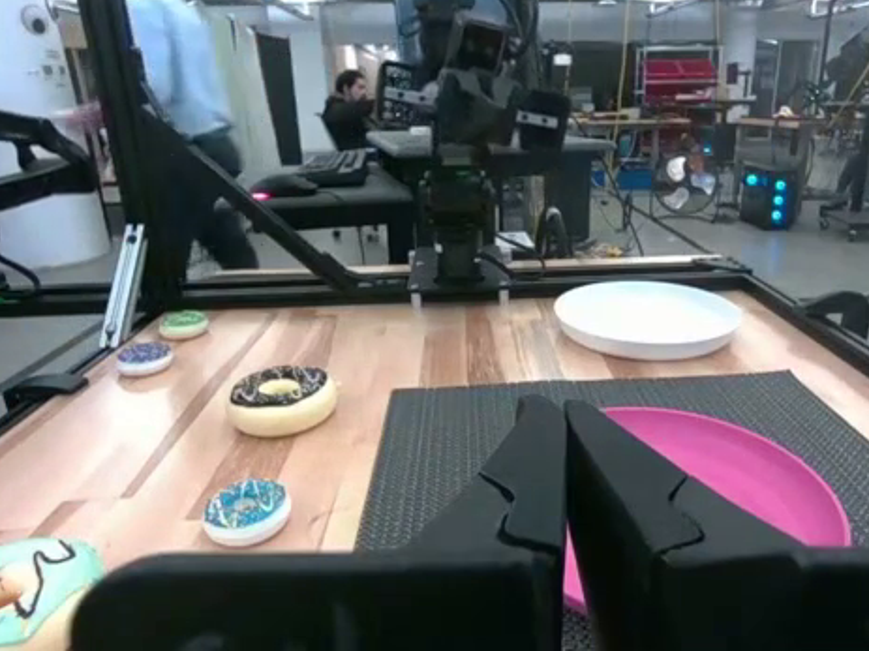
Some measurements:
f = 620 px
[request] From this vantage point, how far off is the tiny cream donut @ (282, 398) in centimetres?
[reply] 46.0 cm
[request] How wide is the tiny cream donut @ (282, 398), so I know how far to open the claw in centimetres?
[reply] 7.6 cm
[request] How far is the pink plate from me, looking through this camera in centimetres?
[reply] 39.4 cm
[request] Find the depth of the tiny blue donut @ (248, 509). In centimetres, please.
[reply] 35.5 cm
